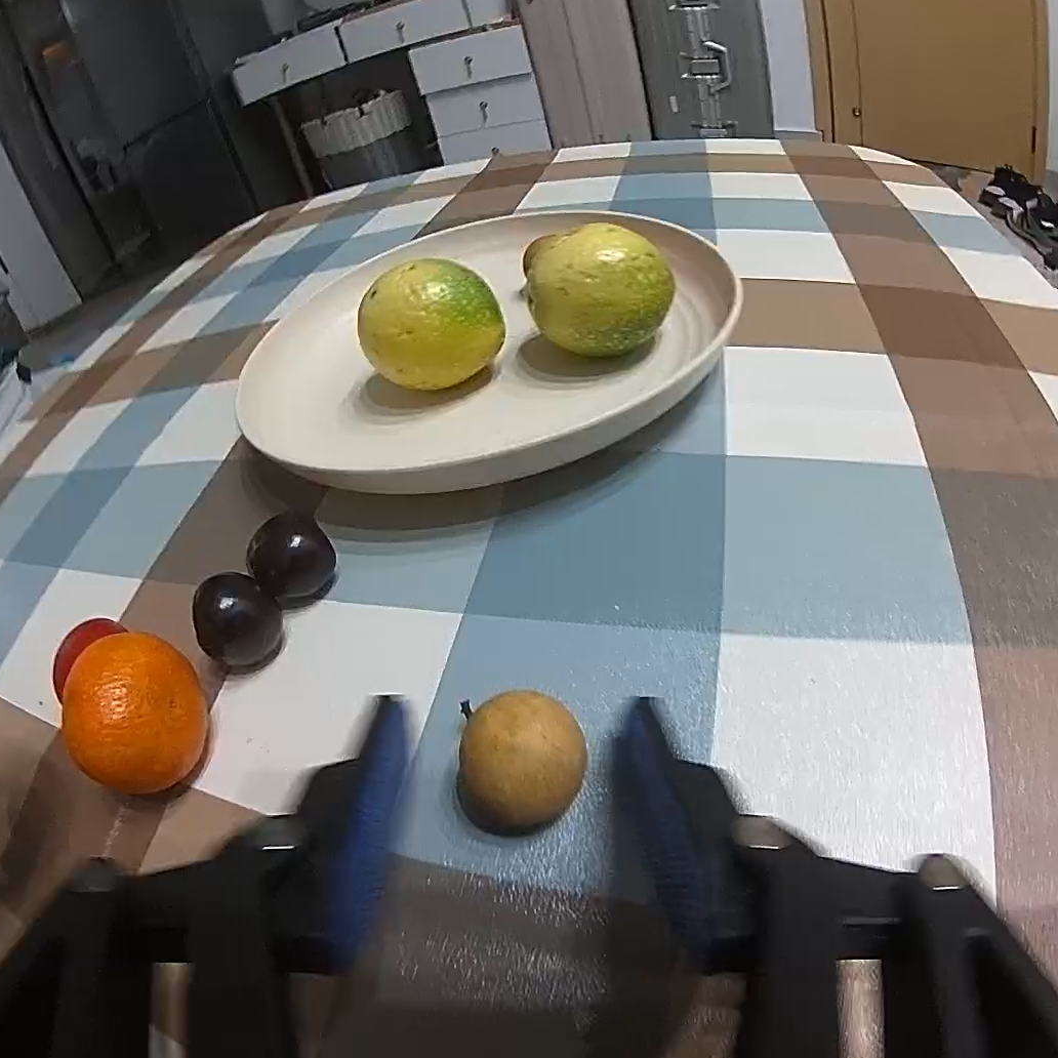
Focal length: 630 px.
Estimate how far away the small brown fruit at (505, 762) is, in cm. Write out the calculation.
Physical size: about 2.4 cm
Opposite edges: (457, 759), (586, 767)
Size in the image = sqrt((586 - 457)^2 + (767 - 759)^2) = 129 px
Distance from the camera = focal length * physical size / size in the image = 630 * 2.4 / 129 = 11.7 cm
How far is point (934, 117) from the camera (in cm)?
157.2
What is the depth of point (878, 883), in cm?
6.7
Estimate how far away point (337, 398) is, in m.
0.239
